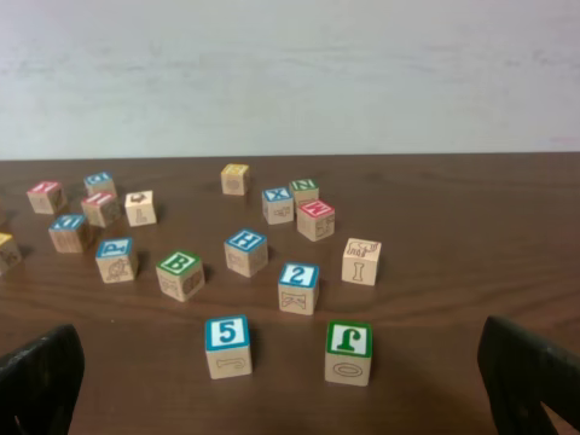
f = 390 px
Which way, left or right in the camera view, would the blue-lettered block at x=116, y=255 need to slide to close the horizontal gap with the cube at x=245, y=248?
right
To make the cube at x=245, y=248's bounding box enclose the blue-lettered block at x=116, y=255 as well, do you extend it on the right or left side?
left
